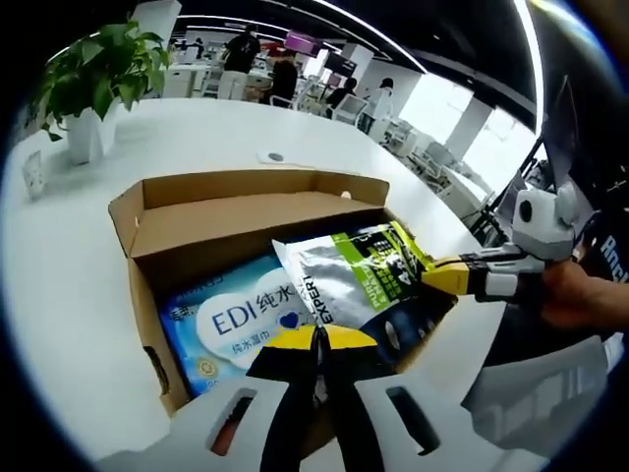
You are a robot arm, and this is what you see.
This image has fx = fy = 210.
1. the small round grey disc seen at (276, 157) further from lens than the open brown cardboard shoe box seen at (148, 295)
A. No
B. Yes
B
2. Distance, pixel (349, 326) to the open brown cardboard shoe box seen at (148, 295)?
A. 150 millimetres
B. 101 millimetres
A
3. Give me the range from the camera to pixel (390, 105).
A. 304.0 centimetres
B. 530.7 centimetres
A
